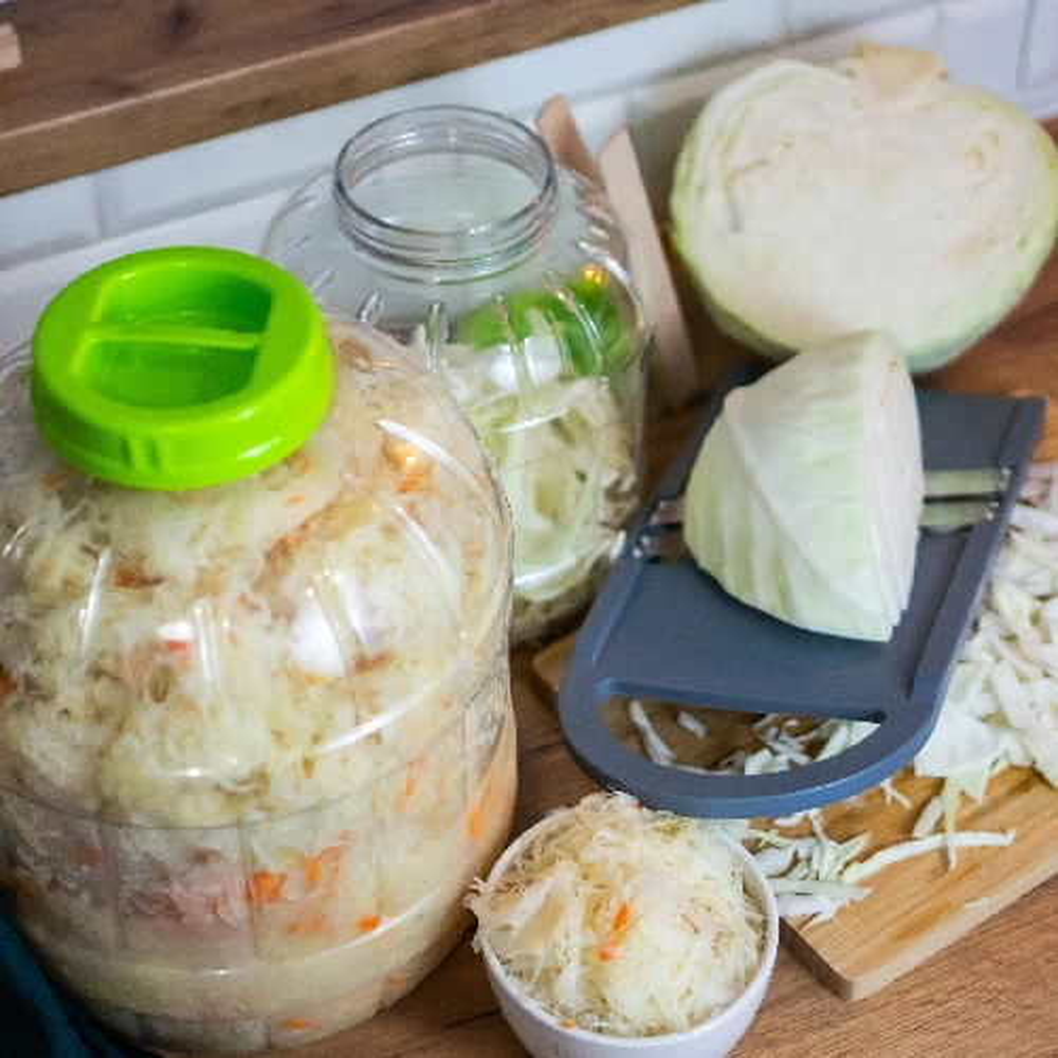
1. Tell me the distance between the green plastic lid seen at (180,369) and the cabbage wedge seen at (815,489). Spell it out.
Thirty-one centimetres.
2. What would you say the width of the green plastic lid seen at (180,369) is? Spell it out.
Eleven centimetres.
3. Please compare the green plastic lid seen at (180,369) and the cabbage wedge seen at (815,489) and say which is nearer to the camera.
The green plastic lid.
